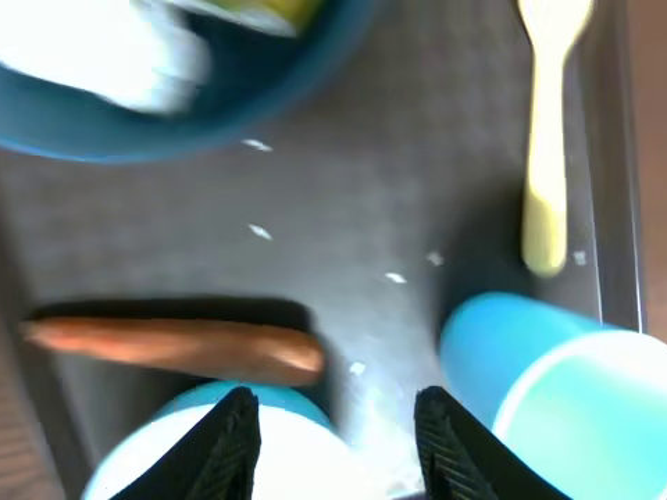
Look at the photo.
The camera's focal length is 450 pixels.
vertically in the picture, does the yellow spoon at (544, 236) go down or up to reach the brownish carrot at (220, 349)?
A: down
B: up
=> A
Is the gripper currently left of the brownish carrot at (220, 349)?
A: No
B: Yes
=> A
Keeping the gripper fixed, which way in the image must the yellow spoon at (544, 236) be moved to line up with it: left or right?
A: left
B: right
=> A
